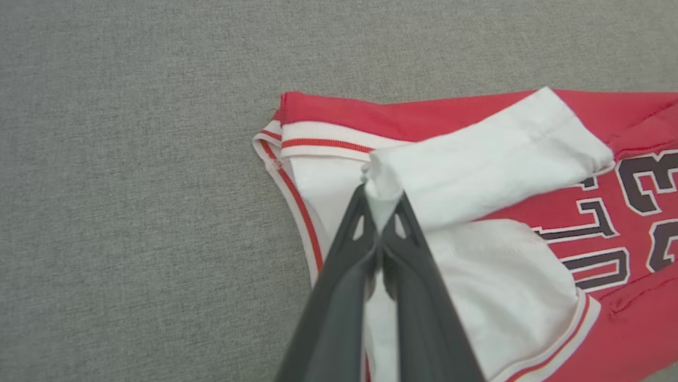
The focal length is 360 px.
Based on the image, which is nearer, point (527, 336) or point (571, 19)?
point (527, 336)

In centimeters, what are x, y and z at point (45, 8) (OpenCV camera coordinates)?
(-18.3, -11.3, 21.8)

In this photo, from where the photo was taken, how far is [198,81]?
209 mm

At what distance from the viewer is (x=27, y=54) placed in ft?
0.68

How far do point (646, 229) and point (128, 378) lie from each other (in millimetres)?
297

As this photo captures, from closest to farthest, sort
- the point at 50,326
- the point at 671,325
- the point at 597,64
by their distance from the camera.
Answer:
the point at 50,326 → the point at 671,325 → the point at 597,64

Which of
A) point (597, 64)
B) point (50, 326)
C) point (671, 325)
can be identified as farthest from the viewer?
point (597, 64)

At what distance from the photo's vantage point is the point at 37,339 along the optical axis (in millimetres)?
165

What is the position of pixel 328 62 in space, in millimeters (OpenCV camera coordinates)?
(-7, -82, 222)

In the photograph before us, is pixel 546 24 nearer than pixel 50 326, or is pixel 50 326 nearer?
pixel 50 326

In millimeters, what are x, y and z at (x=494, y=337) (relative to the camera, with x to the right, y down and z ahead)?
(78, 73, 176)

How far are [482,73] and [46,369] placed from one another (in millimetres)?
286

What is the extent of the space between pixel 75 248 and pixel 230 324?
83mm

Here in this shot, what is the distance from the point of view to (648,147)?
22.0cm

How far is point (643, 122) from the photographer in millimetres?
226

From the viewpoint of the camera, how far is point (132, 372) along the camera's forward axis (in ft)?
0.55

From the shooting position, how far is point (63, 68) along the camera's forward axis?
0.20 metres

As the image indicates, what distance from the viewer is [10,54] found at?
0.674 ft

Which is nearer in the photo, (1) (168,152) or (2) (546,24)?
(1) (168,152)

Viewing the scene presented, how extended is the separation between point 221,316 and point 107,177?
0.09 metres

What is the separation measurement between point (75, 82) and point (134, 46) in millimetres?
38

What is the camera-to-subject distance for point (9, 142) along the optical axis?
189 millimetres

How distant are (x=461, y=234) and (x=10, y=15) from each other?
0.30 m
